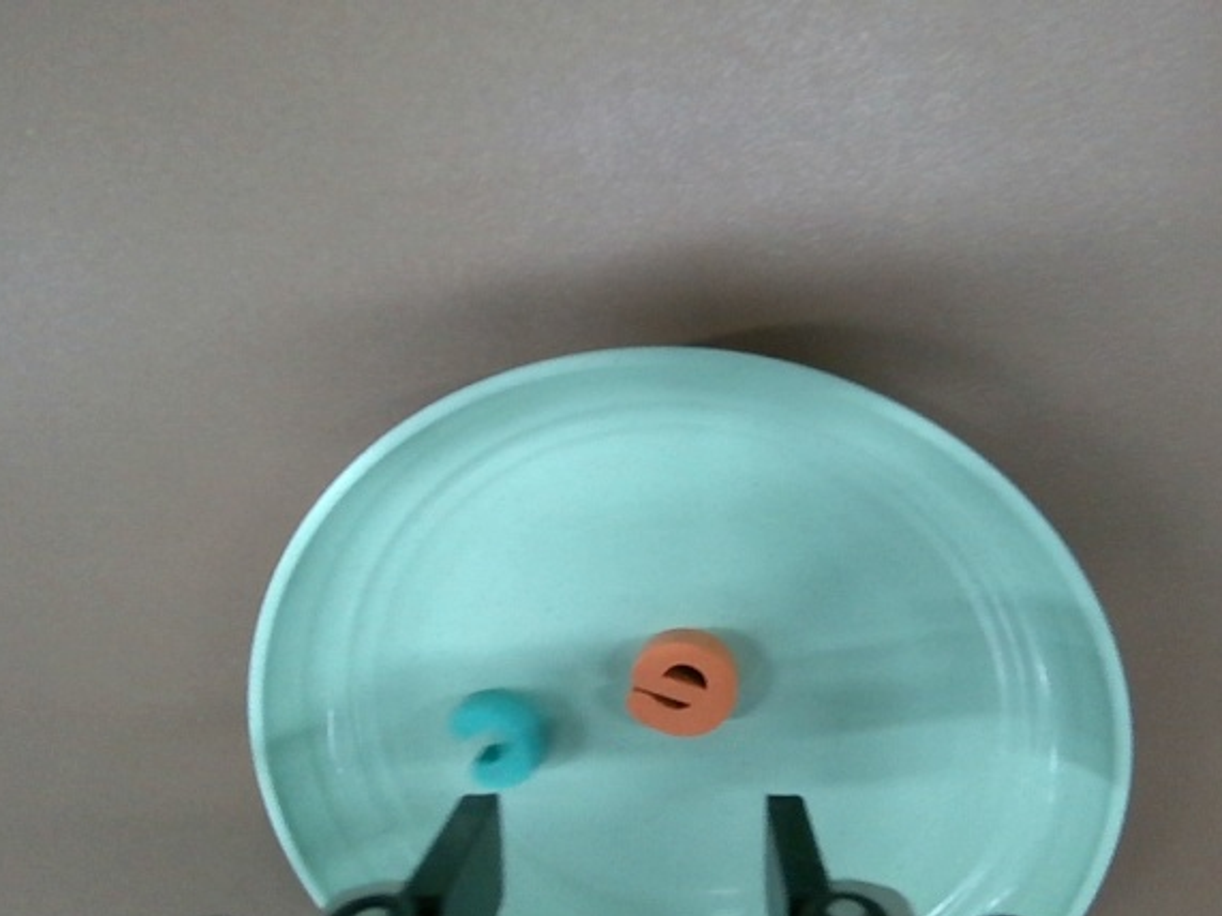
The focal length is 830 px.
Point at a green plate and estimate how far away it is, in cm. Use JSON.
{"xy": [574, 508], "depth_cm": 18.4}
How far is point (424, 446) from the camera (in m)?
0.17
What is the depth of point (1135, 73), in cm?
15.3
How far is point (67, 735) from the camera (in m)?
0.23
